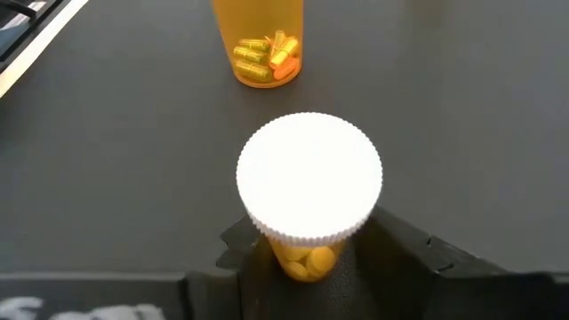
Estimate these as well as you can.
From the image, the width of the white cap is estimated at 1 inch.
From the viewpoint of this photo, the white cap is 2 inches away.
